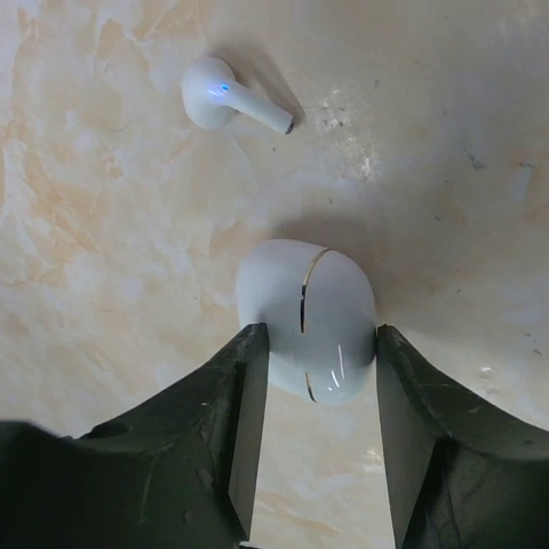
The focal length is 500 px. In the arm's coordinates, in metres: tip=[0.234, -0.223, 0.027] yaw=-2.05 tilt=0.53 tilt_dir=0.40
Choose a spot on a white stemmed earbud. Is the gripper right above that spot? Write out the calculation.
White stemmed earbud: pixel (215, 96)
Going straight down, the gripper lands at: (319, 338)
Offset right in the image ~ -0.031 m
Offset up in the image ~ 0.067 m
Image right, in the arm's axes = (cos(yaw), sin(yaw)) = (cos(-2.05), sin(-2.05)) = (-0.461, -0.887)
Image up, in the arm's axes = (-sin(yaw), cos(yaw)) = (0.887, -0.461)
Move = offset right * image right + offset up * image up = -0.031 * (-0.461, -0.887) + 0.067 * (0.887, -0.461) = (0.074, -0.003) m
Goal = tip + move = (0.234, -0.223) + (0.074, -0.003) = (0.308, -0.226) m
Length of the move = sqrt(0.074**2 + (-0.003)**2) = 0.074 m
Lined up (within 0.02 m)? 0.074 >= 0.02, so no
